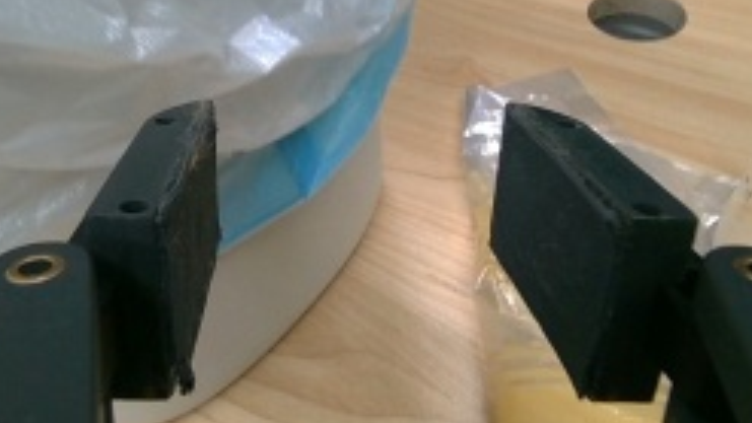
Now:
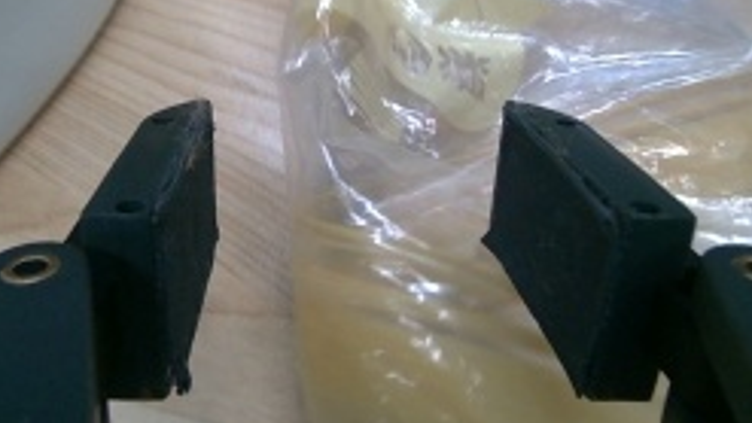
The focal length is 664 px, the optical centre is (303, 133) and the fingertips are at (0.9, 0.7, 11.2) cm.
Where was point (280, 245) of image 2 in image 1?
[476, 380]
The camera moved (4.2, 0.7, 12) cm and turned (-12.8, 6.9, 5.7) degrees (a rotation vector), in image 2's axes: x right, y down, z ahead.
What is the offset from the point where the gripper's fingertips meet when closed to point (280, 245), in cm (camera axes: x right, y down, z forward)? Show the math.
Same point in image 1: (476, 380)
Lens distortion: small
With the camera's turn undone = (476, 380) rotated by (12.8, -6.9, -5.7) degrees = (401, 205)
Disparity in x = 401 - 280 = 121 px
Pixels from centre = 401 - 303 = 98 px
Depth = (focal length × move right - pixels from centre × move ahead) / disparity = (664 × 4.2 - 98 × 12) / 121 = (2788.8 - 1176) / 121 = 1612.8 / 121 = 13.3 cm
Right of the camera = (x - centre x) × depth / focal length = (280 - 303) × 13.3 / 664 = -0.5 cm
Down from the camera = (y - centre y) × depth / focal length = (245 - 133) × 13.3 / 664 = 2.2 cm
Offset = (right, down, depth) - fingertips = (-0.5, 2.2, 13.3) - (0.9, 0.7, 11.2) = (-1.4, 1.5, 2.1) cm
Between the fingers? no
